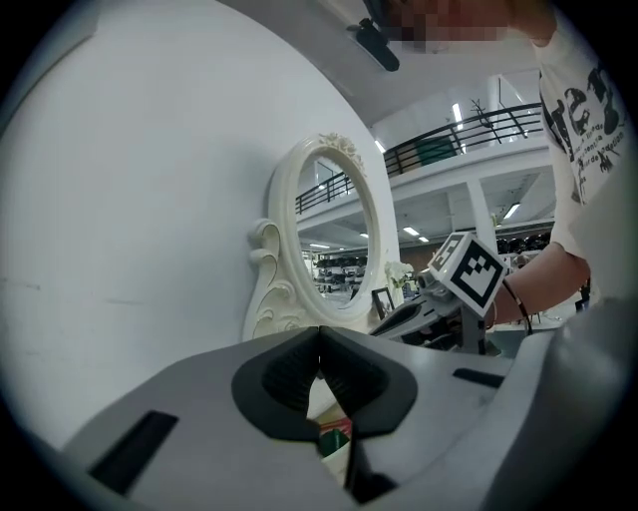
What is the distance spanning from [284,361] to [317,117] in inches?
32.68

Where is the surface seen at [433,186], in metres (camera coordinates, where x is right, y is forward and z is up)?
(2.136, 2.290, 1.265)

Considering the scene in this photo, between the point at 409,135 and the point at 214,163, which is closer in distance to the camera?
the point at 214,163

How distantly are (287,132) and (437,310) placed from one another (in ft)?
2.010

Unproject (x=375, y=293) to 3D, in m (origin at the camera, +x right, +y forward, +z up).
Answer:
(0.222, 0.565, -0.160)

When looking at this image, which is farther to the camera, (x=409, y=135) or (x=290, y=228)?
(x=409, y=135)

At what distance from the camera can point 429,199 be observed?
284.5 cm

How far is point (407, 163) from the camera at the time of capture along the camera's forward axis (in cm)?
284.6

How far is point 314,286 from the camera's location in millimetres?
370

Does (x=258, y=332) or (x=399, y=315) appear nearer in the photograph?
(x=399, y=315)

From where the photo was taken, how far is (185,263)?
240 millimetres

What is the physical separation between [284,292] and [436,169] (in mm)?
3330

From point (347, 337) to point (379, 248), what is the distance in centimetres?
66.1

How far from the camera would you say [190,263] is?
0.247 meters

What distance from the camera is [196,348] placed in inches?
8.94

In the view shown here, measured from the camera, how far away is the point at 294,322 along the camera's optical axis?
311mm

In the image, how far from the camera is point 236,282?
304 millimetres
